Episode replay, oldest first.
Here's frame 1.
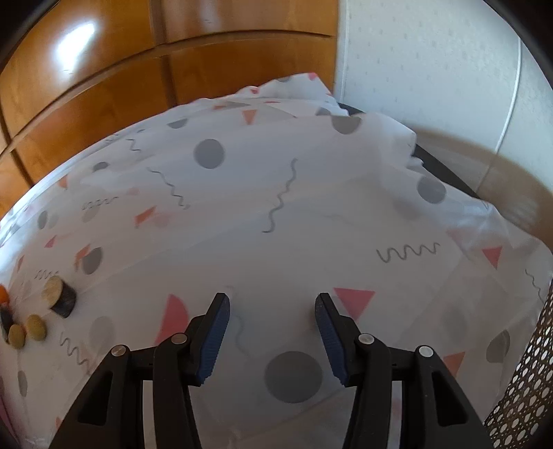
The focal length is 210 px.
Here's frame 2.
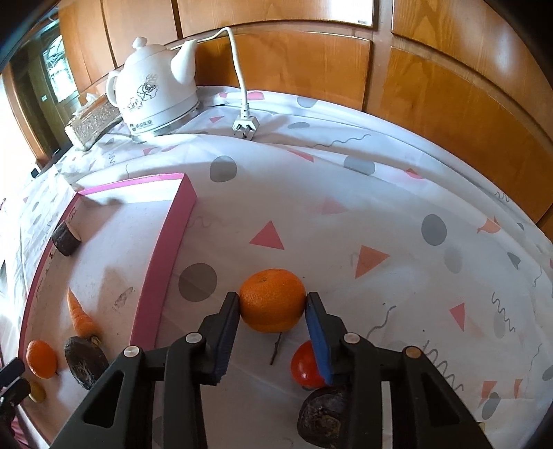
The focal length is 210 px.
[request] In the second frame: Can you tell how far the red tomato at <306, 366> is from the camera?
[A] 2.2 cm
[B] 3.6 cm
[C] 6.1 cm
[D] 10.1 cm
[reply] [D] 10.1 cm
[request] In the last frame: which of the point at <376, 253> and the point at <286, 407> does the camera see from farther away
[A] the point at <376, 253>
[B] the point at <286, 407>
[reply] [A] the point at <376, 253>
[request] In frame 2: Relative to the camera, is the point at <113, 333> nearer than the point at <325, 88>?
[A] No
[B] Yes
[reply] [B] Yes
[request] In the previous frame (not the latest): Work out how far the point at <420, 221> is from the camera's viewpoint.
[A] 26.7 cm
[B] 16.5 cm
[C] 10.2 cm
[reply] [B] 16.5 cm
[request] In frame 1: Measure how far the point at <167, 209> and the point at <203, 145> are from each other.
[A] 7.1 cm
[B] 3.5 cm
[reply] [A] 7.1 cm
